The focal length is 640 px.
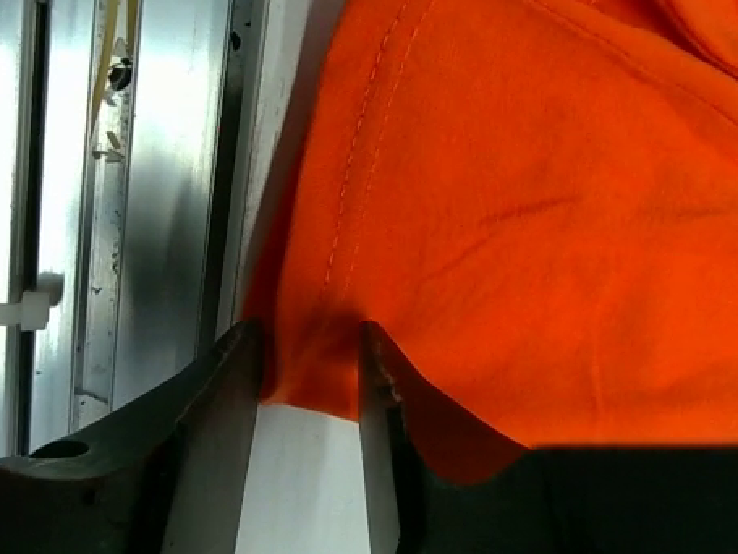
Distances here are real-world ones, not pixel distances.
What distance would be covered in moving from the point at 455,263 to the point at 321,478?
0.218 feet

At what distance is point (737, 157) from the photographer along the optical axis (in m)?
0.180

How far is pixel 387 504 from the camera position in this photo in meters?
0.082

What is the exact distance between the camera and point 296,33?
13.9 centimetres

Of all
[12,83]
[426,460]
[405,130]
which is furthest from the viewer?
[405,130]

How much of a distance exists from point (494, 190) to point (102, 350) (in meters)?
0.105

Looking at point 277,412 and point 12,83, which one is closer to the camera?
point 12,83

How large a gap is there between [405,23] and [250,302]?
0.071 meters

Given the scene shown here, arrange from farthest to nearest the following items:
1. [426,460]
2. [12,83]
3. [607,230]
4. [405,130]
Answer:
[607,230]
[405,130]
[12,83]
[426,460]

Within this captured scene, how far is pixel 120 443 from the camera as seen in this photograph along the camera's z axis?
77 millimetres

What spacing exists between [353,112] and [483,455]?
3.41 inches

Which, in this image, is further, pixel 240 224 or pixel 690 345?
pixel 690 345

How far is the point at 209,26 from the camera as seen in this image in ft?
0.462

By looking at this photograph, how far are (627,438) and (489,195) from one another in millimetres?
83

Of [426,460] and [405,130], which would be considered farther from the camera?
[405,130]

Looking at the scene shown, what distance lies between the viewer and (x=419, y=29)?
13.6cm

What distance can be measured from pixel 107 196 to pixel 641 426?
6.26 inches

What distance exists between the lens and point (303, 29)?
0.139 m

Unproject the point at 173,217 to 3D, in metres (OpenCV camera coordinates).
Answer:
(-0.046, -0.014, 0.148)

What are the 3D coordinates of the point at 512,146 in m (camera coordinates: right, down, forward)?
(0.035, -0.032, 0.159)

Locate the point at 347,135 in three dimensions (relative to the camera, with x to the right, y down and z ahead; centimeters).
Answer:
(-0.5, -3.1, 13.9)

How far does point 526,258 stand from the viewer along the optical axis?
16.7 centimetres

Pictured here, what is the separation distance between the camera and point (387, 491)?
0.267 feet
